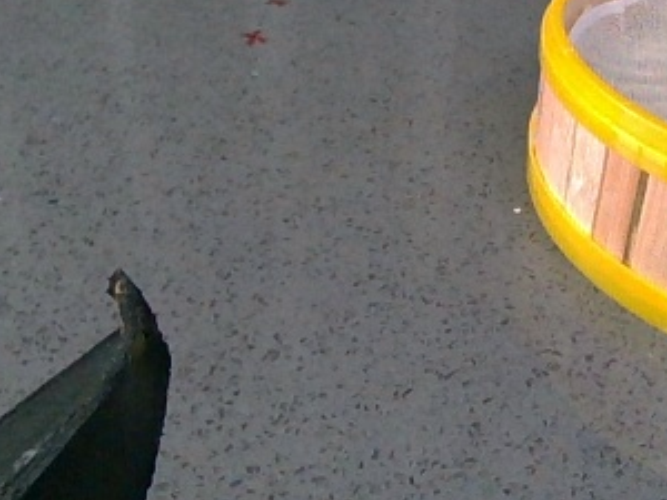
- Camera-to-point at (550, 470) range?
- The point at (550, 470) is at a depth of 0.233 m.
- Which is at less depth: the point at (67, 174) or the point at (574, 161)?
- Looking at the point at (67, 174) and the point at (574, 161), the camera sits closer to the point at (574, 161).
- Distance from the point at (312, 467) to the point at (67, 174)?
- A straight line from the point at (67, 174) to the point at (312, 467) would be 0.172 m long.
- Looking at this photo, what's the depth of the point at (445, 78)?
- The point at (445, 78) lies at roughly 0.410 m from the camera.
- Estimate the distance from the camera to the point at (332, 476).
- The distance from the camera to the point at (332, 476) is 0.235 m.
